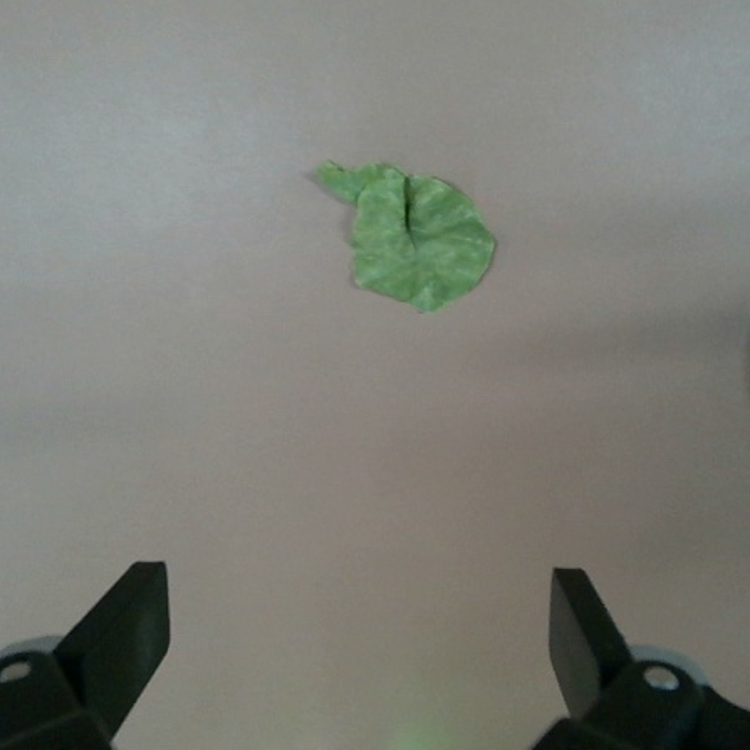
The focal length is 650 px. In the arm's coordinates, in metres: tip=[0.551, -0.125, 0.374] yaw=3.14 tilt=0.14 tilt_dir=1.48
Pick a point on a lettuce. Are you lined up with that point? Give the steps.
Lettuce: pixel (413, 235)
Going straight down, the gripper lands at: (393, 327)
Offset right in the image ≈ 0.018 m
Offset up in the image ≈ 0.074 m
Image right, in the arm's axes = (cos(yaw), sin(yaw)) = (cos(3.14), sin(3.14)) = (-1.000, 0.002)
Image up, in the arm's axes = (-sin(yaw), cos(yaw)) = (-0.002, -1.000)
Move = offset right · image right + offset up · image up = 0.018 · (-1.000, 0.002) + 0.074 · (-0.002, -1.000) = (-0.018, -0.074) m
Target = tip + move = (0.551, -0.125) + (-0.018, -0.074) = (0.533, -0.199) m
Length of the move = √((-0.018)² + (-0.074)²) = 0.076 m
Lined up (within 0.02 m)? 0.076 ≥ 0.02, so no
